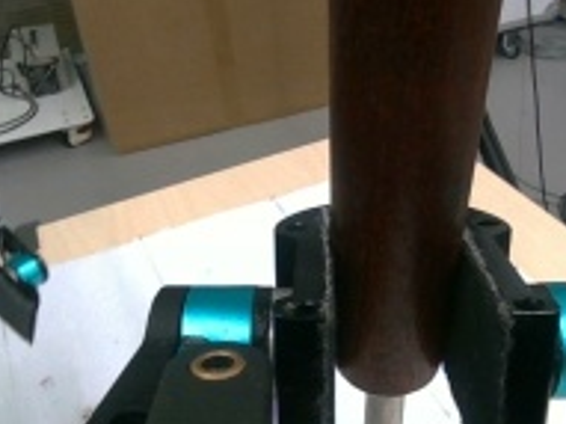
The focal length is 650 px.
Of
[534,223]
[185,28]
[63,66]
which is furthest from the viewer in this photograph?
[63,66]

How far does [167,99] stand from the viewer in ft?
6.424

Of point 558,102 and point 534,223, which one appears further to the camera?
point 558,102

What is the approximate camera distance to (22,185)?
189.2 centimetres

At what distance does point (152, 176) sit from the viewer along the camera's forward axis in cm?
187.6

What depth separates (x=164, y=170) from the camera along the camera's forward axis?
1.891 m

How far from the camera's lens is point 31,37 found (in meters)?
2.275

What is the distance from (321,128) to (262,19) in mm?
371

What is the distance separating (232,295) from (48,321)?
467mm

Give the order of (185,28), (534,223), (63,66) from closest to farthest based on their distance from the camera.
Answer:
(534,223)
(185,28)
(63,66)

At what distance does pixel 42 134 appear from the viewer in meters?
2.129

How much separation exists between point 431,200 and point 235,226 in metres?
0.511

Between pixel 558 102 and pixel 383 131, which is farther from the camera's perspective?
pixel 558 102

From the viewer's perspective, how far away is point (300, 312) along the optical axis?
0.246 feet

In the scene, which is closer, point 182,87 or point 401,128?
point 401,128

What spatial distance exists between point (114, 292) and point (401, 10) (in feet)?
1.619

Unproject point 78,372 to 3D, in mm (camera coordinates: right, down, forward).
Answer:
(-145, 115, 465)

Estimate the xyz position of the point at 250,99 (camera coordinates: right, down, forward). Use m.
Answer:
(-0.099, -0.353, 2.055)

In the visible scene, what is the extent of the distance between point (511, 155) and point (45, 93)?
1.503 meters

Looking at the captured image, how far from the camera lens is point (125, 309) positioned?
0.512 m

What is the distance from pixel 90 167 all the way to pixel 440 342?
6.377 feet

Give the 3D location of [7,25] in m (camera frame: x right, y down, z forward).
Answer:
(-0.966, -0.656, 2.347)

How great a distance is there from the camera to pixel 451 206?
0.272ft
